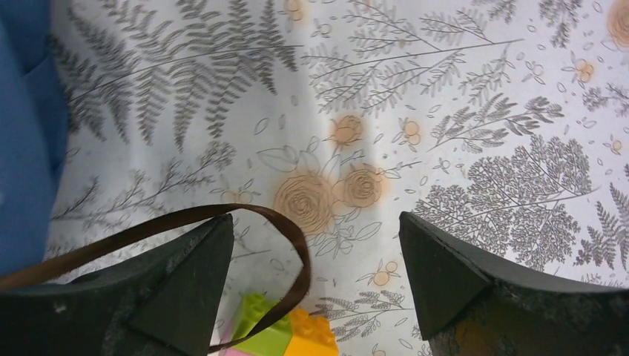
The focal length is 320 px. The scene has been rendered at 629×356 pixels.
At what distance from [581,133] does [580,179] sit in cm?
3.6

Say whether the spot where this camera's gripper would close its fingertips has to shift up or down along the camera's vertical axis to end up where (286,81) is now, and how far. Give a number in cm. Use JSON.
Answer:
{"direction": "up", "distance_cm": 8.0}

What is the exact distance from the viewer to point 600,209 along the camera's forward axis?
0.254 metres

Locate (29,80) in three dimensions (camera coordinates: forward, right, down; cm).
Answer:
(15.4, -13.9, -4.9)

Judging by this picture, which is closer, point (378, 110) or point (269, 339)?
point (269, 339)

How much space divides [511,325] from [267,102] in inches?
6.74

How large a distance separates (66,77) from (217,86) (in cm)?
8.2

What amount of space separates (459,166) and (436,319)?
5.86 inches

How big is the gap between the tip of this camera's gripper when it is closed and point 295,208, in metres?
0.062

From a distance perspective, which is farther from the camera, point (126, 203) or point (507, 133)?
point (507, 133)

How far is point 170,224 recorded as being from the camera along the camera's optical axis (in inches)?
7.78

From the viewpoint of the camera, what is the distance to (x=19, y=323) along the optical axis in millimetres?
47

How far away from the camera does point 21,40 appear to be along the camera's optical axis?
149mm

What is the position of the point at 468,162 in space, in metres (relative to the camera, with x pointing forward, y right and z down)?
(0.229, 0.108, -0.014)

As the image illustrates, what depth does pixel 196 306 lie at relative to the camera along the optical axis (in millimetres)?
105

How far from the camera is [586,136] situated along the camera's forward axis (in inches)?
9.59

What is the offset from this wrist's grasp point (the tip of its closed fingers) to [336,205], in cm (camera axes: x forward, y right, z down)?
(6.6, 1.3, -0.2)

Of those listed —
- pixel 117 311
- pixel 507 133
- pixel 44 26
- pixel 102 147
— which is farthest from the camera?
pixel 507 133

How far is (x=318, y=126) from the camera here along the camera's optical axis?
0.677 feet

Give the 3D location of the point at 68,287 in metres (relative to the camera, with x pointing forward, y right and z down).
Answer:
(0.060, -0.047, 0.020)

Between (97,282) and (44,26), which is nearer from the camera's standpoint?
(97,282)

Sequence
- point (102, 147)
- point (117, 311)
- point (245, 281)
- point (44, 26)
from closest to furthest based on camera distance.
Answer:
point (117, 311)
point (44, 26)
point (102, 147)
point (245, 281)

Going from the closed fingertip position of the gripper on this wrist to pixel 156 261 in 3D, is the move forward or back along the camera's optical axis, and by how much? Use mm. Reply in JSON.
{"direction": "back", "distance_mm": 62}

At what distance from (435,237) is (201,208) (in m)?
0.145

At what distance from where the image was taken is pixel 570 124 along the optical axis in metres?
0.240

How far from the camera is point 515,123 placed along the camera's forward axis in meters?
0.231

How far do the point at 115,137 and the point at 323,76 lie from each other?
0.130m
